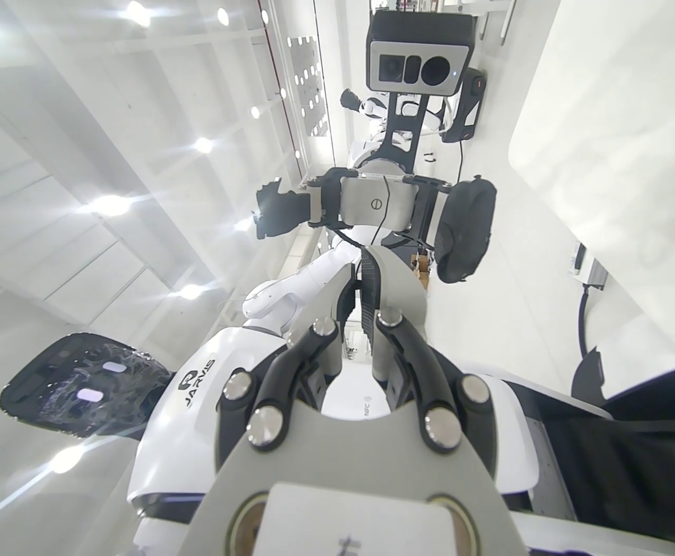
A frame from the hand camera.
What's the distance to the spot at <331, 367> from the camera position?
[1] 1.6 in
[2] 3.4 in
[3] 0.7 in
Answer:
2
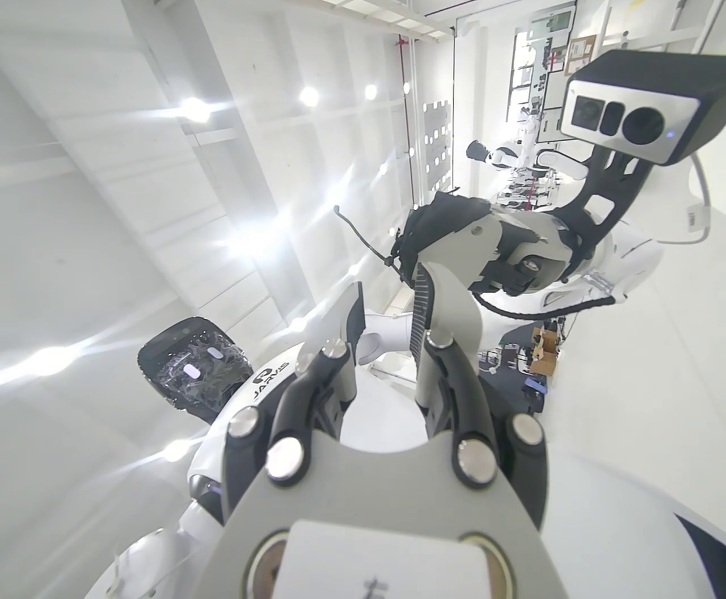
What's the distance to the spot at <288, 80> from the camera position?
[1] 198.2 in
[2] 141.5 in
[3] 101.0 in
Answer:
2
